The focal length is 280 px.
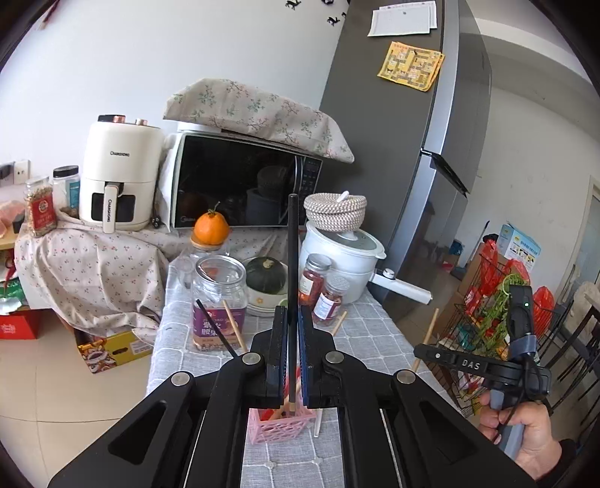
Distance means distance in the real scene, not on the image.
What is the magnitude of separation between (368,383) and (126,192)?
63.3 centimetres

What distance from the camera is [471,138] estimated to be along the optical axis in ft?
2.37

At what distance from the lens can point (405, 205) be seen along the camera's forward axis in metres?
0.70

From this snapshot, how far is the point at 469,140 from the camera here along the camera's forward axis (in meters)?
0.72

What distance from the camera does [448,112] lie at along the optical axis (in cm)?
50.9

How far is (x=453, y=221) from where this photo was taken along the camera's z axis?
103.5 centimetres

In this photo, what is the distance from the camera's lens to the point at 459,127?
23.03 inches

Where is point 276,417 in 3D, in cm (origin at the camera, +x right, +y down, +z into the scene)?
(-2.3, 22.7, 26.1)

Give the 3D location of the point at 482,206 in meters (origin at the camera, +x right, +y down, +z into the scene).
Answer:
(2.327, -0.577, 2.087)

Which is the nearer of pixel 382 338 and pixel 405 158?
pixel 382 338

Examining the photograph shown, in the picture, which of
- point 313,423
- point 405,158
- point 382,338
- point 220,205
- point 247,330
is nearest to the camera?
point 313,423

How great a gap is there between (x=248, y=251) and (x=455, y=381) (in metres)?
0.83

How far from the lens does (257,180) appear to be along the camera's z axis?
631 mm

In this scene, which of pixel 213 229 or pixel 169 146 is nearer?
pixel 213 229

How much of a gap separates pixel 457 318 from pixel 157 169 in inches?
42.98

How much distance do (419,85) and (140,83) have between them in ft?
3.17

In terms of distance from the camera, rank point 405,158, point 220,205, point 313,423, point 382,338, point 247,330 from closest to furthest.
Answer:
point 313,423 < point 247,330 < point 382,338 < point 220,205 < point 405,158

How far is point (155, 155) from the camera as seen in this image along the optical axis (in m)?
0.50

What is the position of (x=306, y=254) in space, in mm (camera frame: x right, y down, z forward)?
(38, 2, 640)

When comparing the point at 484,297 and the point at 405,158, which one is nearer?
the point at 484,297

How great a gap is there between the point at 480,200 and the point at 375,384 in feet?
10.31

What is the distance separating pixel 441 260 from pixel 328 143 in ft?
3.44

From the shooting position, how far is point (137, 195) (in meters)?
0.49
